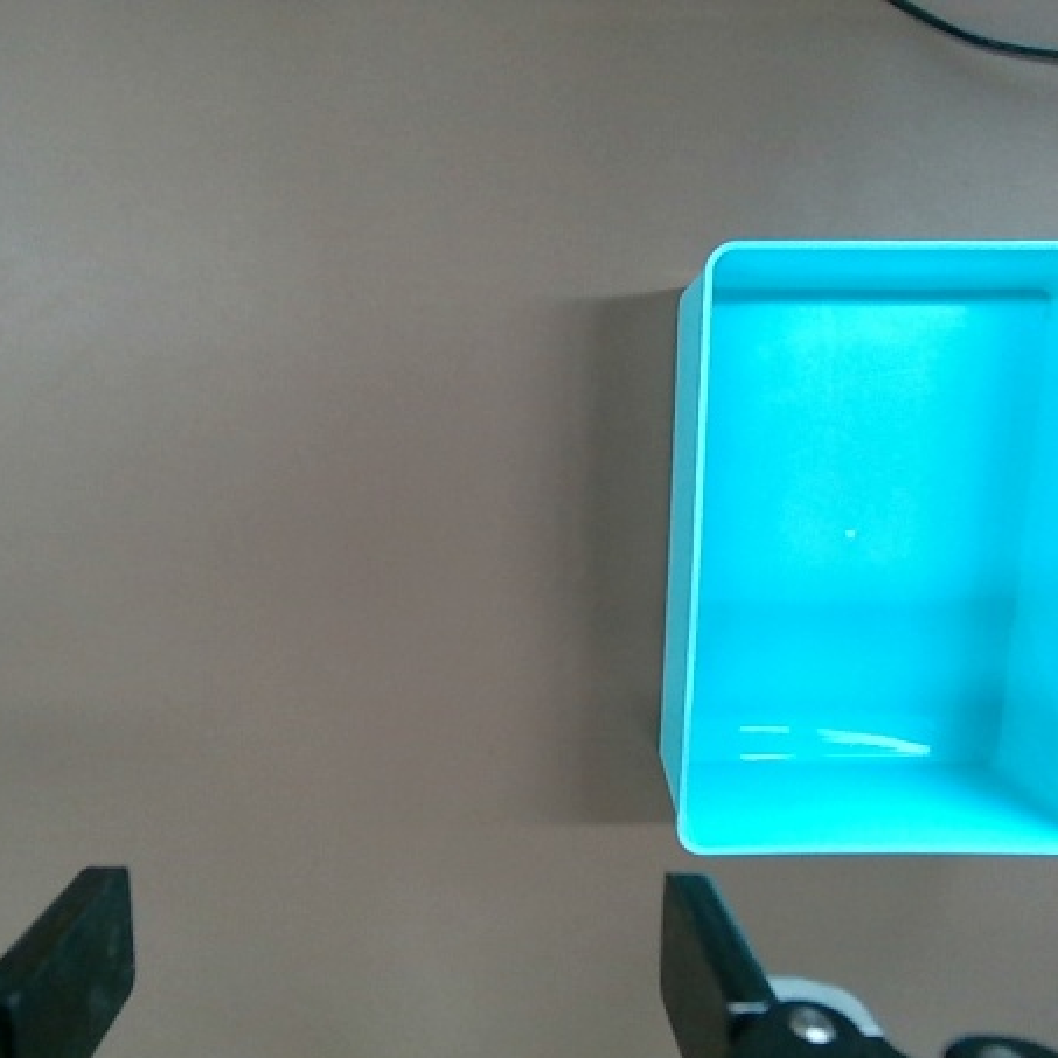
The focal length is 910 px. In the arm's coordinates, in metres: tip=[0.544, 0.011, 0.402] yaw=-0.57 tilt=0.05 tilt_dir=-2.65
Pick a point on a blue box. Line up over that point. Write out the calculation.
Blue box: at (685, 540)
Spot straight below the gripper: (458, 555)
Error right in the image ≈ 0.126 m
Error up in the image ≈ 0.017 m
Image right, in the arm's axes = (cos(yaw), sin(yaw)) = (cos(-0.57), sin(-0.57)) = (0.842, -0.540)
Image up, in the arm's axes = (-sin(yaw), cos(yaw)) = (0.540, 0.842)
Move = error right × image right + error up × image up = 0.126 × (0.842, -0.540) + 0.017 × (0.540, 0.842) = (0.115, -0.054) m
New position = tip + move = (0.544, 0.011) + (0.115, -0.054) = (0.659, -0.043) m
Distance to move = √(0.115² + (-0.054)²) = 0.127 m
Lined up before moving (within 0.02 m)? 0.127 ≥ 0.02, so no
